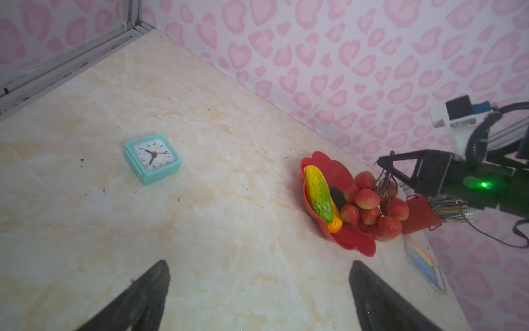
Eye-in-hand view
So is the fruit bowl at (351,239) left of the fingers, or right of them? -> Right.
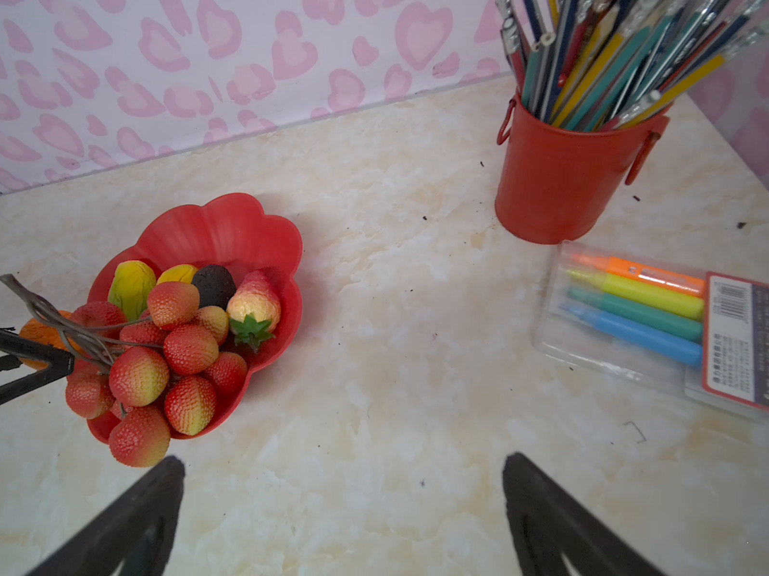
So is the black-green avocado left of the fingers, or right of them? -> Left.
